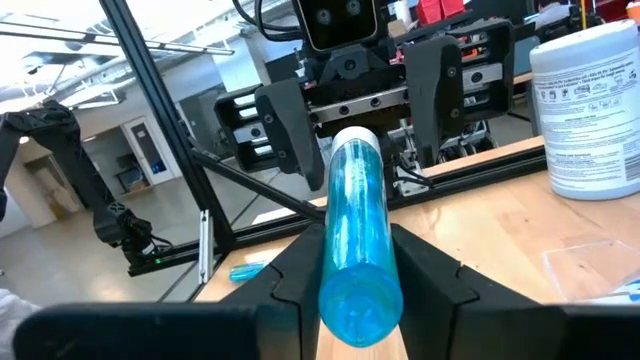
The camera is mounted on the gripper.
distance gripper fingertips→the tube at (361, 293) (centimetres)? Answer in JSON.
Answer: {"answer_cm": 3.6}
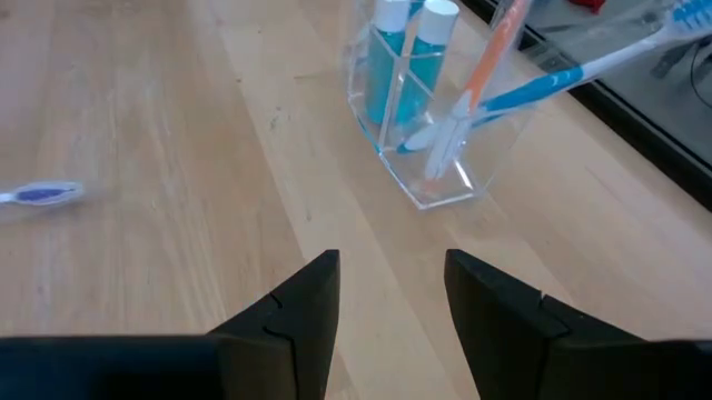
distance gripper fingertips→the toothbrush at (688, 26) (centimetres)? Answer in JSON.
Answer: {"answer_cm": 16.2}
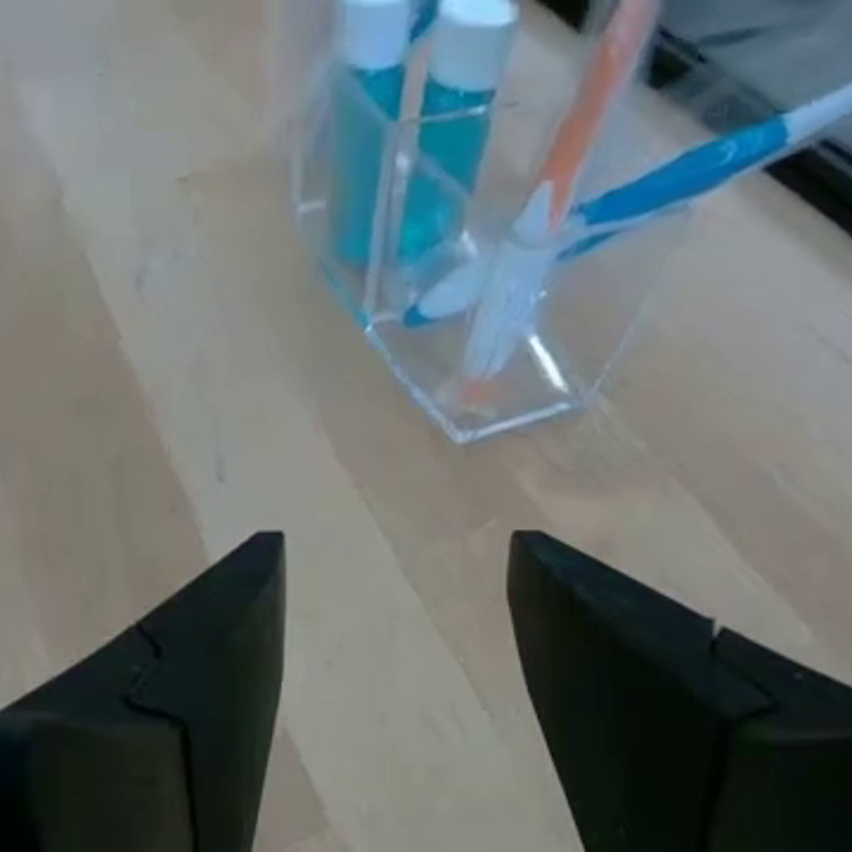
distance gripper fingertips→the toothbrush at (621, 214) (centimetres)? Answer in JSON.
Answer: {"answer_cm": 13.1}
